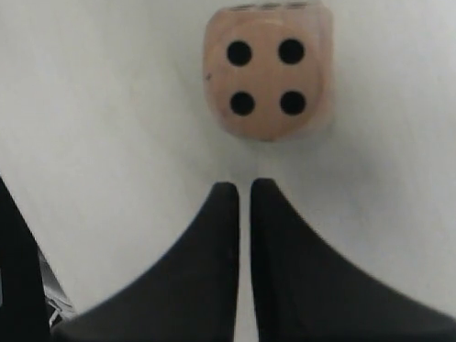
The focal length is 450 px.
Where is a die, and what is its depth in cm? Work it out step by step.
Position in the image: (267, 71)
Opposite edges: (203, 71), (331, 71)
Size in the image = 331 - 203 = 128 px
Real size ~ 3.1 cm
Distance from the camera = focal length * real size / size in the image = 450 * 3.1 / 128 = 10.9 cm
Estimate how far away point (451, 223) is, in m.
0.127
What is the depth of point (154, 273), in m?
0.074
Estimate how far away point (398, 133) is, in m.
0.123
